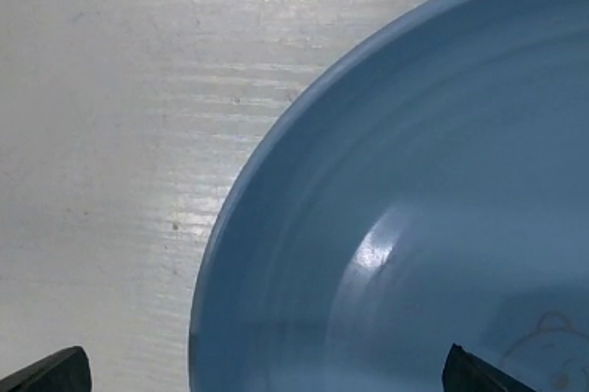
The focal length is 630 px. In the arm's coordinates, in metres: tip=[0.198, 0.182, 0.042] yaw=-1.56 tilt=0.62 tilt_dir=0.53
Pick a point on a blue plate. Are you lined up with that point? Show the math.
Blue plate: at (532, 176)
Where the gripper would land if lowered straight down: (300, 324)
Gap right in the picture: about 0.055 m
Gap up in the picture: about 0.043 m
Picture right, in the arm's axes = (cos(yaw), sin(yaw)) = (cos(-1.56), sin(-1.56)) = (0.011, -1.000)
Picture up, in the arm's axes = (-sin(yaw), cos(yaw)) = (1.000, 0.011)
Move = gap right * picture right + gap up * picture up = 0.055 * (0.011, -1.000) + 0.043 * (1.000, 0.011) = (0.044, -0.055) m
New position = tip + move = (0.198, 0.182) + (0.044, -0.055) = (0.242, 0.127) m
Length of the move = sqrt(0.044^2 + (-0.055)^2) = 0.070 m
Lined up (within 0.02 m)? 0.070 >= 0.02, so no
